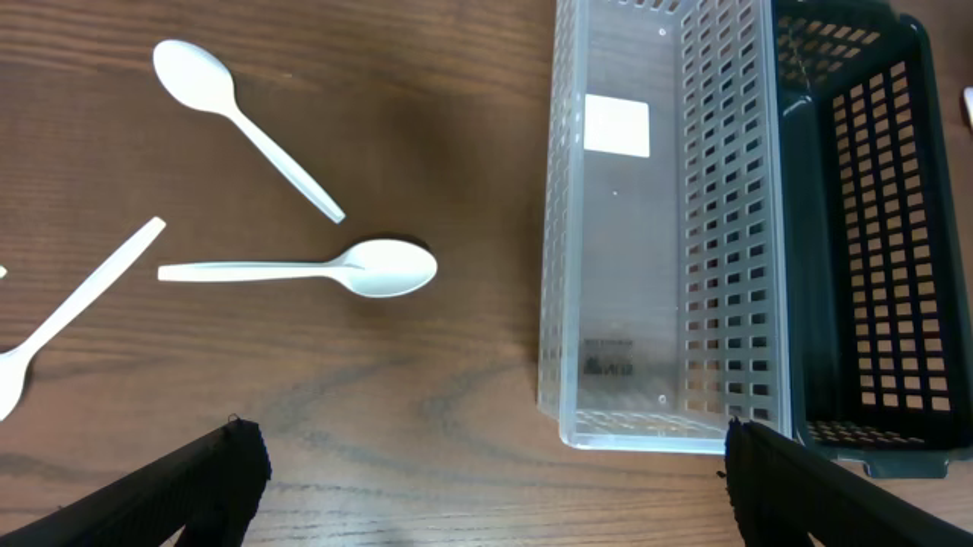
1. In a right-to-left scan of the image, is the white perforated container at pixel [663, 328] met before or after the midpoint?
before
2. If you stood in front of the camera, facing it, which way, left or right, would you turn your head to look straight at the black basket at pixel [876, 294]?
left
